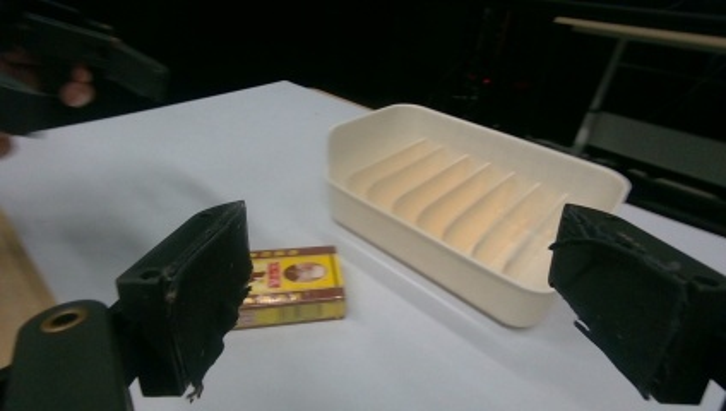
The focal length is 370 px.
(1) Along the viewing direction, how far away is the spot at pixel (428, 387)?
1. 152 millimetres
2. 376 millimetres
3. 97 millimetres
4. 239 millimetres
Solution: 4
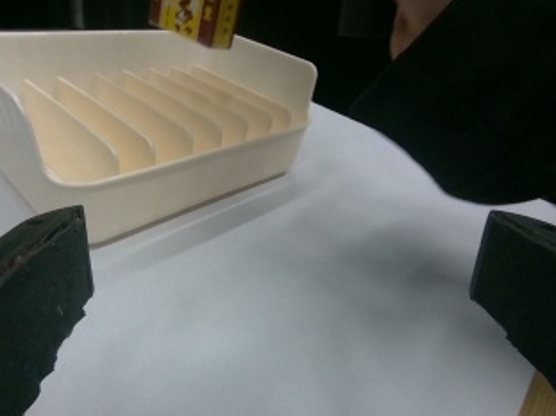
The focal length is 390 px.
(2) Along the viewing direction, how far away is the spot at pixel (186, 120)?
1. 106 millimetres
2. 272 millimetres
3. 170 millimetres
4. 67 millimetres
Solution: 2
